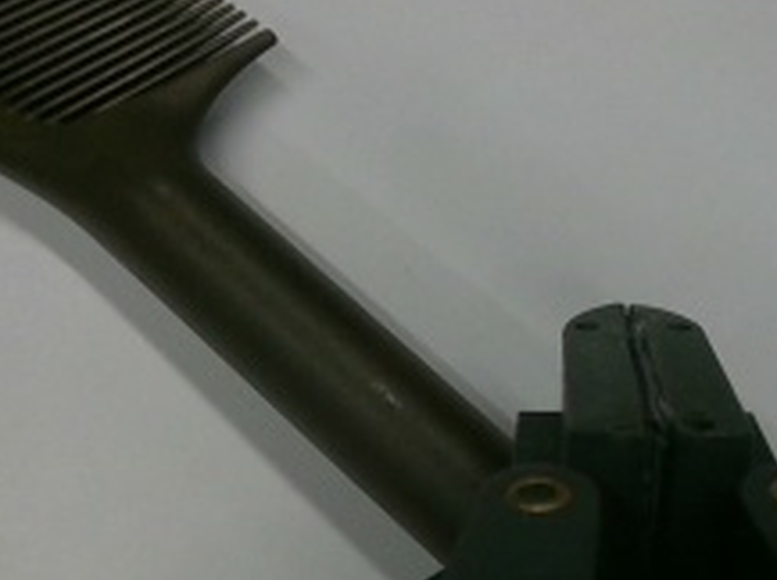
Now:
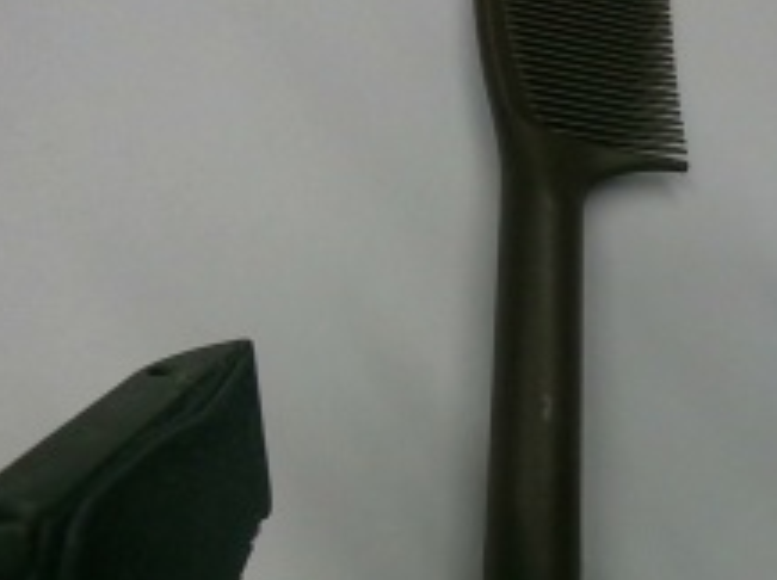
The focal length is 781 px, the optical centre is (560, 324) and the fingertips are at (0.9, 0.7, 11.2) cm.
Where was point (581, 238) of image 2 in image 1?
[234, 195]
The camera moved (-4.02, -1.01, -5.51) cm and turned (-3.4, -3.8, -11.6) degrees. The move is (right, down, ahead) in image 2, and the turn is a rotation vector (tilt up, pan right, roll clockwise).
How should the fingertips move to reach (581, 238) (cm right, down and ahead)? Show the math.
In image 1: (234, 195)
Lens distortion: small
Corrected for the turn = (234, 195) rotated by (3.4, 3.8, 11.6) degrees = (325, 93)
Shift in x = 325 - 581 = -256 px
Pixels from centre = 325 - 560 = -235 px
Depth = (focal length * move right - pixels from centre * move ahead) / shift = (781 * (-4.02) - (-235) * (-5.51)) / (-256) = (-3139.62 - 1294.85) / (-256) = -4434.47 / (-256) = 17.3 cm
Right of the camera = (x - centre x) * depth / focal length = (581 - 560) * 17.3 / 781 = 0.5 cm
Down from the camera = (y - centre y) * depth / focal length = (238 - 324) * 17.3 / 781 = -1.9 cm
From the fingertips = (right, down, depth) - fingertips = (0.5, -1.9, 17.3) - (0.9, 0.7, 11.2) = (-0.4, -2.6, 6.1) cm
Between the fingers? no
